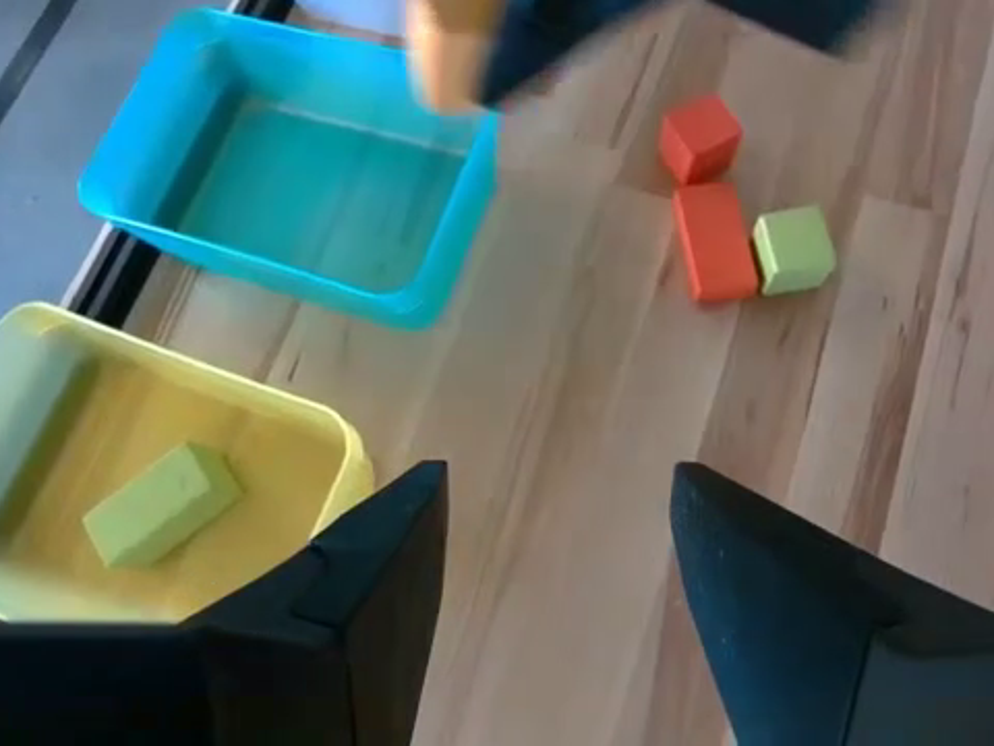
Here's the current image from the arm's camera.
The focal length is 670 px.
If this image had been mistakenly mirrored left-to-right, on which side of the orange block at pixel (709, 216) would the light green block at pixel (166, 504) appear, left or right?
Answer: Right.
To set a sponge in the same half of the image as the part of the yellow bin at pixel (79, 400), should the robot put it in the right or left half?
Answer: Left.
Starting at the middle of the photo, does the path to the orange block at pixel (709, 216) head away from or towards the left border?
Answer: Away from.
